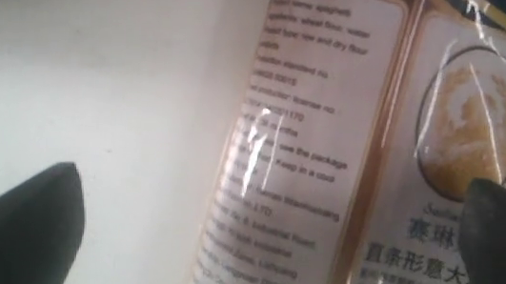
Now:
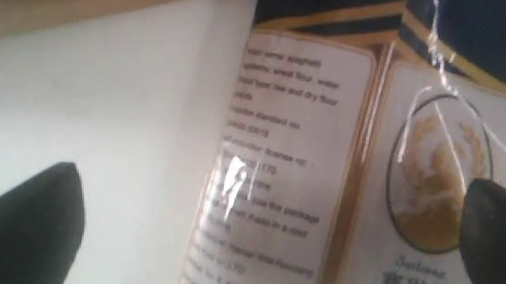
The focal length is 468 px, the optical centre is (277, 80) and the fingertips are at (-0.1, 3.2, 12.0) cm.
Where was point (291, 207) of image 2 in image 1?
[318, 153]
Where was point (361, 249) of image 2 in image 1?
[389, 196]
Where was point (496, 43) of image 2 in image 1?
out of view
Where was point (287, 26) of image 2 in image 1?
out of view
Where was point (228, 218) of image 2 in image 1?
[254, 163]
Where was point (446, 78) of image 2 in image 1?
[481, 30]
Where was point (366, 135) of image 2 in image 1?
[396, 85]
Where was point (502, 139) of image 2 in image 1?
out of view
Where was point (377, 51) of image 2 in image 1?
[410, 1]
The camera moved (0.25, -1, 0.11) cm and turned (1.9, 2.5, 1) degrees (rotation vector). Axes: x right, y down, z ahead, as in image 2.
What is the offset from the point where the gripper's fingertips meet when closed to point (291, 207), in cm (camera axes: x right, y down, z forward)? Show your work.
Match in image 1: (318, 153)
Lens distortion: small
With the camera's turn undone = (318, 153) rotated by (-1.9, -2.5, -1) degrees = (299, 168)
Shift in y = 168 - 207 = -39 px
Pixels from centre = 168 - 80 = 88 px
Depth = (focal length * move down - pixels from centre * move ahead) / shift = (468 * (-1) - 88 * 0.11) / (-39) = (-468 - 9.68) / (-39) = -477.68 / (-39) = 12.2 cm
Right of the camera = (x - centre x) * depth / focal length = (291 - 277) * 12.2 / 468 = 0.4 cm
Down from the camera = (y - centre y) * depth / focal length = (207 - 80) * 12.2 / 468 = 3.3 cm
Offset = (right, down, depth) - fingertips = (0.4, 3.3, 12.2) - (-0.1, 3.2, 12.0) = (0.5, 0.1, 0.2) cm
Would closing now pinch that exact spot? yes
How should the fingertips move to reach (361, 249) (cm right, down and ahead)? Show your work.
Match in image 1: (389, 196)
Lens distortion: small
With the camera's turn undone = (389, 196) rotated by (-1.9, -2.5, -1) degrees = (371, 210)
Shift in y = 210 - 249 = -39 px
Pixels from centre = 210 - 80 = 130 px
Depth = (focal length * move down - pixels from centre * move ahead) / shift = (468 * (-1) - 130 * 0.11) / (-39) = (-468 - 14.3) / (-39) = -482.3 / (-39) = 12.4 cm
Right of the camera = (x - centre x) * depth / focal length = (361 - 277) * 12.4 / 468 = 2.2 cm
Down from the camera = (y - centre y) * depth / focal length = (249 - 80) * 12.4 / 468 = 4.5 cm
Offset = (right, down, depth) - fingertips = (2.2, 4.5, 12.4) - (-0.1, 3.2, 12.0) = (2.3, 1.3, 0.4) cm
Would closing now pinch that exact spot? maybe
